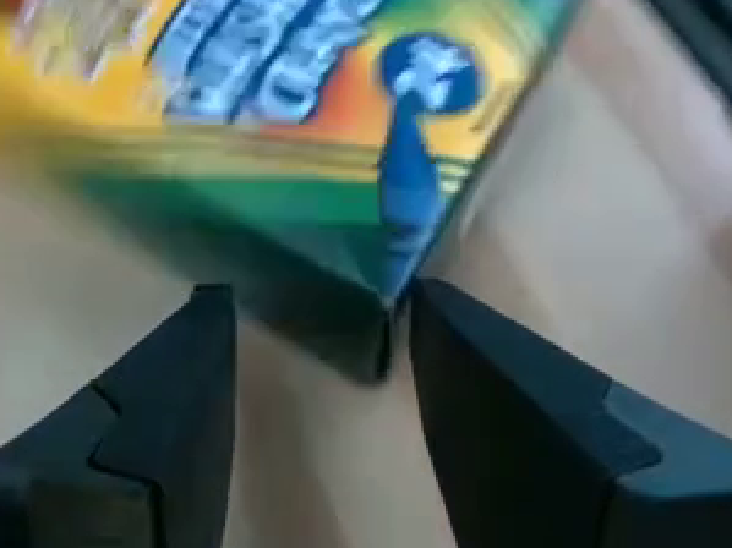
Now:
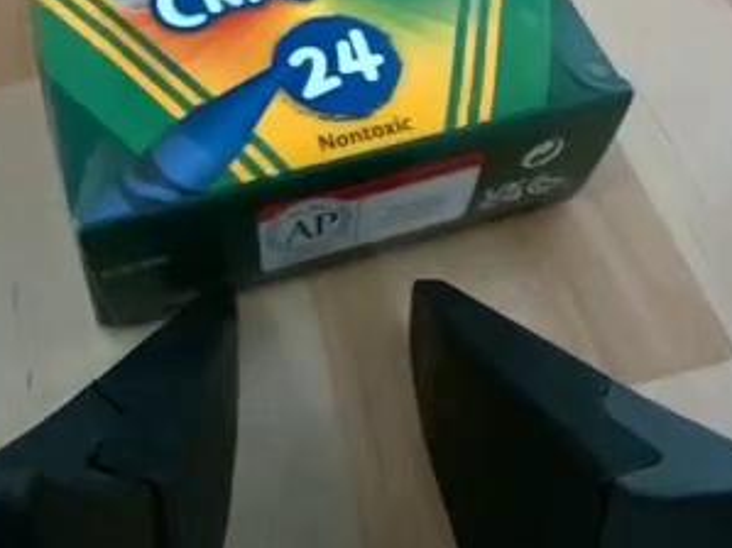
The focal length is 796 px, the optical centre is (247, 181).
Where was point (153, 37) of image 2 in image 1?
moved
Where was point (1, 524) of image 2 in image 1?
on the gripper
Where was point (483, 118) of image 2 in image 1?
moved
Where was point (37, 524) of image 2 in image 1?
on the gripper
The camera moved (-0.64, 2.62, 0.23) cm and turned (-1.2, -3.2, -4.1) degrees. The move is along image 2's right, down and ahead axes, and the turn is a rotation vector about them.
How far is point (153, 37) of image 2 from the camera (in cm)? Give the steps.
Same point in image 1: it moved, so can't triangulate
Depth by eye ≈ 10.1 cm
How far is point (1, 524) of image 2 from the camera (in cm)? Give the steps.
Same point in image 1: it moves with the camera, so can't triangulate
Depth by eye ≈ 3.6 cm
